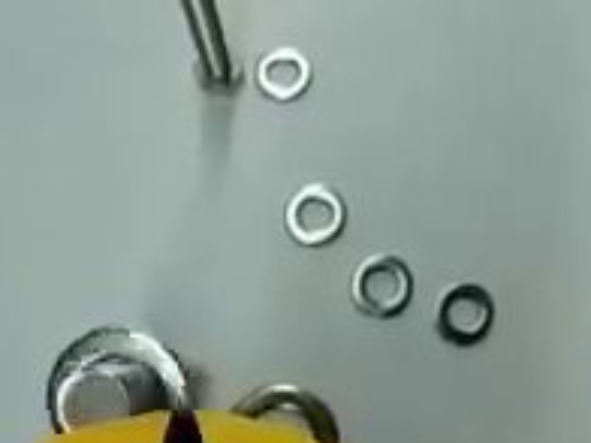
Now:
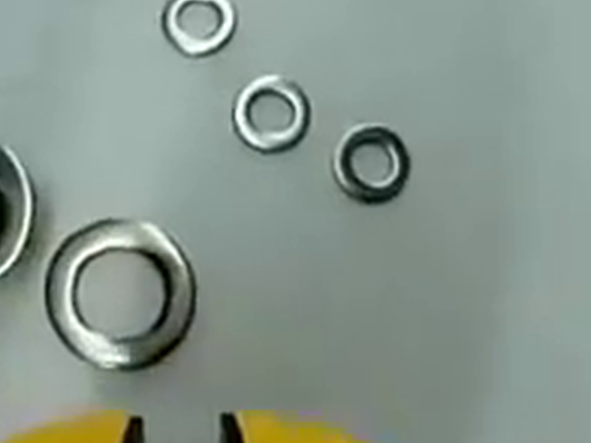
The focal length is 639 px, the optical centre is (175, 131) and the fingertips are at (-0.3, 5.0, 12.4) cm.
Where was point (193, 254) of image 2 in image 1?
[334, 412]
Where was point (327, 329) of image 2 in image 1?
out of view
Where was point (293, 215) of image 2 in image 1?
[408, 365]
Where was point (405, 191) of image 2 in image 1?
[492, 330]
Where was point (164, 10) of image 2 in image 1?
[283, 210]
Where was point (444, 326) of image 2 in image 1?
[531, 431]
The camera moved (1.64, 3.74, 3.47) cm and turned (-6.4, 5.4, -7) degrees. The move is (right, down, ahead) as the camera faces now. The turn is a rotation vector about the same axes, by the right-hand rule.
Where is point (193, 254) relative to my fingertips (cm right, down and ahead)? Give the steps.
In image 1: (334, 412)
Lens distortion: too large to triangulate
Estimated depth ≈ 15.1 cm
Right of the camera = (x − centre x) × depth ÷ focal length = (193 − 175) × 15.1 ÷ 639 = 0.4 cm
Down from the camera = (y − centre y) × depth ÷ focal length = (254 − 131) × 15.1 ÷ 639 = 2.9 cm
From the fingertips = (right, down, depth) − fingertips = (0.4, 2.9, 15.1) − (-0.3, 5.0, 12.4) = (0.7, -2.1, 2.7) cm
Between the fingers? no
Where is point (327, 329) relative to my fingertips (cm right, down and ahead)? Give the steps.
In image 1: out of view, so can't triangulate
Estimated depth ≈ 14.4 cm
Right of the camera ≈ 3.6 cm
Down from the camera ≈ 4.7 cm
From the fingertips = (right, down, depth) − fingertips = (3.6, 4.7, 14.4) − (-0.3, 5.0, 12.4) = (3.9, -0.3, 2.0) cm
Between the fingers? no
